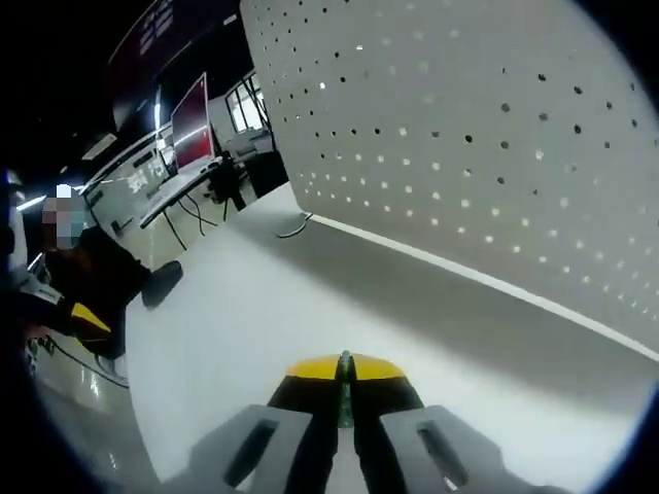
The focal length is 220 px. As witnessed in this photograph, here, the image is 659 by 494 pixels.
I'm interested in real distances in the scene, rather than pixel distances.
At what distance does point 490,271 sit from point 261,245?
0.292 metres

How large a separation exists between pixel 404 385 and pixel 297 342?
0.125 m

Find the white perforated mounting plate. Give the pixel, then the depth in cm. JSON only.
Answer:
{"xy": [494, 154], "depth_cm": 10.9}

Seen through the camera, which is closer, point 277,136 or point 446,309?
point 446,309

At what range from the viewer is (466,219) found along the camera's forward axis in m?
0.156

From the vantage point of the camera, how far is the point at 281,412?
53 millimetres

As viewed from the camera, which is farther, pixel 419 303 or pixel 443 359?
pixel 419 303

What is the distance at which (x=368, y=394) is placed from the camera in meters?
0.065

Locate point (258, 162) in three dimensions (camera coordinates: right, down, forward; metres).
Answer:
(-0.967, -1.047, 2.228)

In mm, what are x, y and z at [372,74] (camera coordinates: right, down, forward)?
(23, -138, 126)

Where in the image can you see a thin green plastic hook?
[345, 396]

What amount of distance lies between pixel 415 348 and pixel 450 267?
9.4 centimetres

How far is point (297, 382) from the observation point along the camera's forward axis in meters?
0.074

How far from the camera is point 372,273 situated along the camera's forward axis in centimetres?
22.0

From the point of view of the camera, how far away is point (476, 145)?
114 millimetres

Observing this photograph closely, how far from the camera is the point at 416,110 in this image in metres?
0.127

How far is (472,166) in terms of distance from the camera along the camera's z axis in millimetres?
126

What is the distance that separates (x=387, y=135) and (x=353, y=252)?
13.6cm
